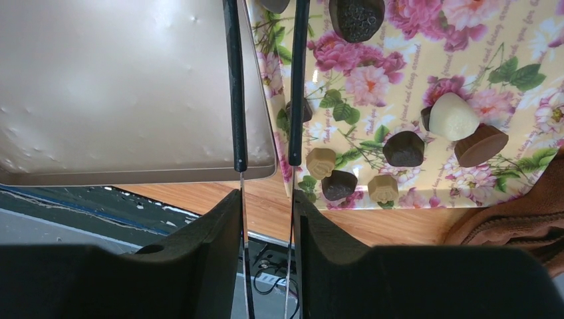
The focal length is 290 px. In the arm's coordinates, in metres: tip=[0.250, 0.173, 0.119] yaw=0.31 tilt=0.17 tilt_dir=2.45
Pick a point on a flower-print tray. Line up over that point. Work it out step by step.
Flower-print tray: pixel (476, 49)
Where the gripper would land: (283, 102)
Gap right in the image ~ 0.123 m
Gap up in the image ~ 0.046 m
Image right, in the arm's axes = (cos(yaw), sin(yaw)) = (cos(0.31), sin(0.31)) = (0.952, 0.305)
Image up, in the arm's axes = (-sin(yaw), cos(yaw)) = (-0.305, 0.952)
Move = gap right * image right + gap up * image up = 0.123 * (0.952, 0.305) + 0.046 * (-0.305, 0.952) = (0.103, 0.081) m
Goal = tip + move = (0.250, 0.173) + (0.103, 0.081) = (0.353, 0.254) m
Distance to move = sqrt(0.103**2 + 0.081**2) = 0.131 m
Lined up already (within 0.02 m)? 0.131 >= 0.02, so no
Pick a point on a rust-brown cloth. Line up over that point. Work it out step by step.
Rust-brown cloth: pixel (521, 222)
Where the gripper would land: (283, 102)
Gap right in the image ~ 0.199 m
Gap up in the image ~ -0.081 m
Image right, in the arm's axes = (cos(yaw), sin(yaw)) = (cos(0.31), sin(0.31)) = (0.952, 0.305)
Image up, in the arm's axes = (-sin(yaw), cos(yaw)) = (-0.305, 0.952)
Move = gap right * image right + gap up * image up = 0.199 * (0.952, 0.305) + (-0.081) * (-0.305, 0.952) = (0.214, -0.016) m
Goal = tip + move = (0.250, 0.173) + (0.214, -0.016) = (0.464, 0.157) m
Distance to move = sqrt(0.214**2 + (-0.016)**2) = 0.215 m
Lined up already (within 0.02 m)? 0.215 >= 0.02, so no
